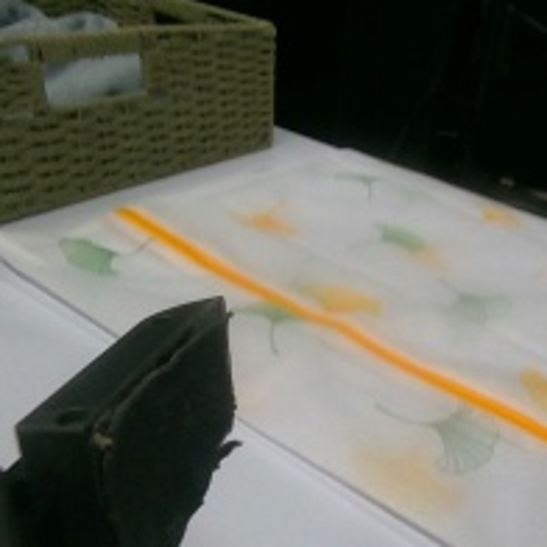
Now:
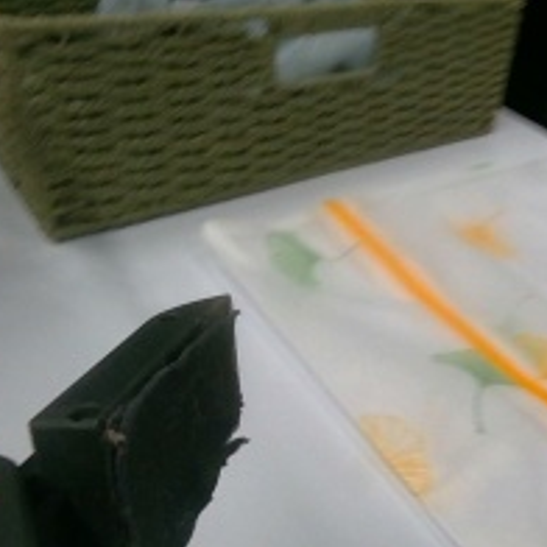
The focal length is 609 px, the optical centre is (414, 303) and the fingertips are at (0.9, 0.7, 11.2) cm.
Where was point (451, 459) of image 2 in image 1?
[252, 373]
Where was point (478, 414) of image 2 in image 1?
[272, 341]
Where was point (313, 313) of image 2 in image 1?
[114, 295]
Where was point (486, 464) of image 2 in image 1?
[282, 373]
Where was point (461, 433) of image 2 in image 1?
[259, 356]
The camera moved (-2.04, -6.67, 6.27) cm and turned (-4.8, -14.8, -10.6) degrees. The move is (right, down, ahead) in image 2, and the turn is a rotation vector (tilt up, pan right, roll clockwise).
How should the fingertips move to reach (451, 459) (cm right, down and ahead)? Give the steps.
Same point in image 1: (252, 373)
Lens distortion: small
Without the rotation = (252, 373) rotated by (4.8, 14.8, 10.6) degrees = (408, 305)
Parallax in y = 305 − 459 = -154 px
Pixels from centre = 305 − 303 = 2 px
Depth = (focal length × move down − pixels from centre × move ahead) / parallax = (609 × (-6.67) − 2 × 6.27) / (-154) = (-4062.03 − 12.54) / (-154) = -4074.57 / (-154) = 26.5 cm
Right of the camera = (x − centre x) × depth / focal length = (451 − 414) × 26.5 / 609 = 1.6 cm
Down from the camera = (y − centre y) × depth / focal length = (459 − 303) × 26.5 / 609 = 6.8 cm
From the fingertips = (right, down, depth) − fingertips = (1.6, 6.8, 26.5) − (0.9, 0.7, 11.2) = (0.7, 6.1, 15.3) cm
Would closing now pinch that exact spot? no
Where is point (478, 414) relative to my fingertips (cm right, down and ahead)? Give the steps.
Same point in image 1: (272, 341)
Lens distortion: small
Without the rotation = (272, 341) rotated by (4.8, 14.8, 10.6) degrees = (431, 278)
Parallax in y = 278 − 414 = -136 px
Pixels from centre = 278 − 303 = -25 px
Depth = (focal length × move down − pixels from centre × move ahead) / parallax = (609 × (-6.67) − (-25) × 6.27) / (-136) = (-4062.03 − (-156.75)) / (-136) = -3905.28 / (-136) = 28.7 cm
Right of the camera = (x − centre x) × depth / focal length = (478 − 414) × 28.7 / 609 = 3.0 cm
Down from the camera = (y − centre y) × depth / focal length = (414 − 303) × 28.7 / 609 = 5.2 cm
From the fingertips = (right, down, depth) − fingertips = (3.0, 5.2, 28.7) − (0.9, 0.7, 11.2) = (2.1, 4.5, 17.5) cm
Would closing now pinch that exact spot? no
